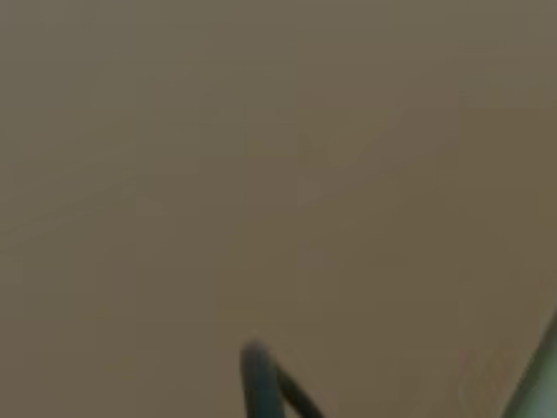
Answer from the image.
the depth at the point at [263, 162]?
35.4 cm
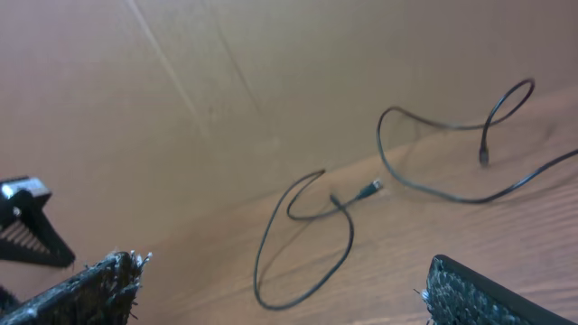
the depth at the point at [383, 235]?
39.6 cm
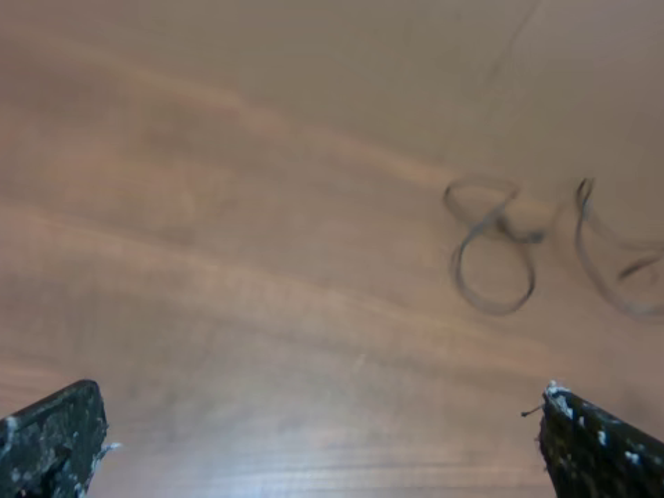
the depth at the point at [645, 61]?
70.8 cm
